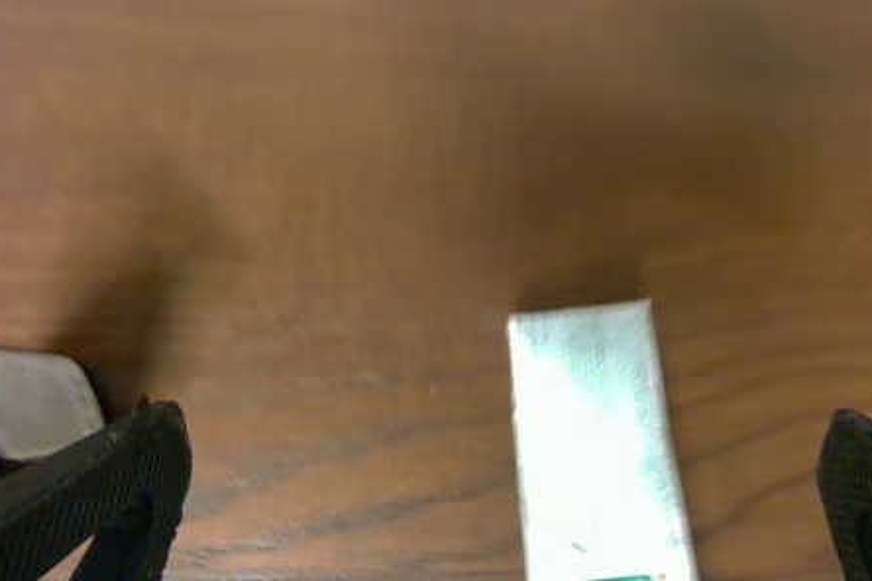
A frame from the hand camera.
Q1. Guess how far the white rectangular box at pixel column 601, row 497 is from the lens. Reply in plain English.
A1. About 20.5 cm.

